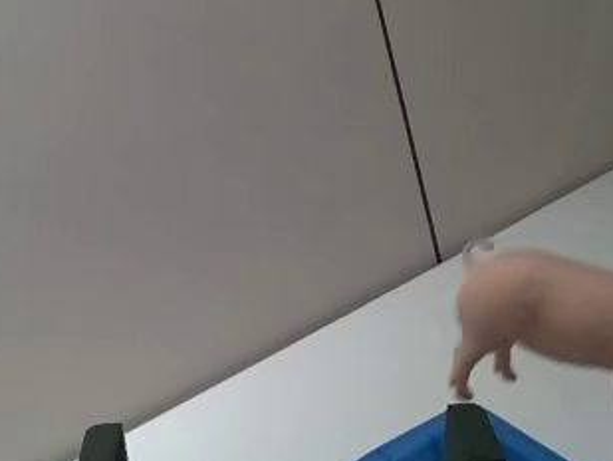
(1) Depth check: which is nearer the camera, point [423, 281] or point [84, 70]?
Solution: Point [84, 70], it seems.
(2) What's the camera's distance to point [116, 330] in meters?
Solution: Roughly 0.534 m.
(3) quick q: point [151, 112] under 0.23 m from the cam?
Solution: no
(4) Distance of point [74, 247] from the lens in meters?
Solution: Estimated at 0.506 m.
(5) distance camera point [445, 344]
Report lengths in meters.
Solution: About 0.559 m from the camera.
